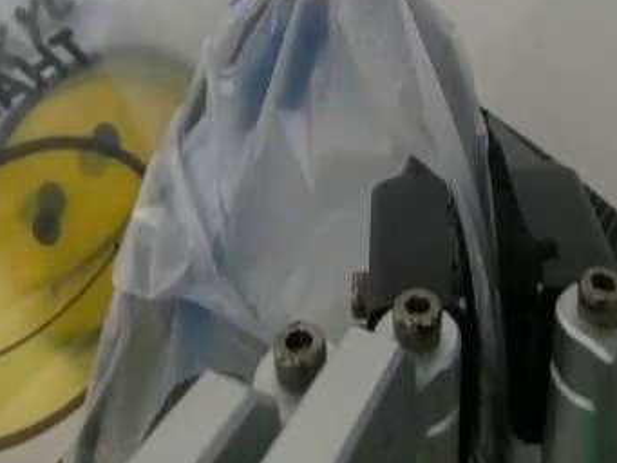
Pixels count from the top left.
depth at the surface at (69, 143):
353 millimeters.
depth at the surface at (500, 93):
382 millimeters.
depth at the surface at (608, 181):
417 millimeters.
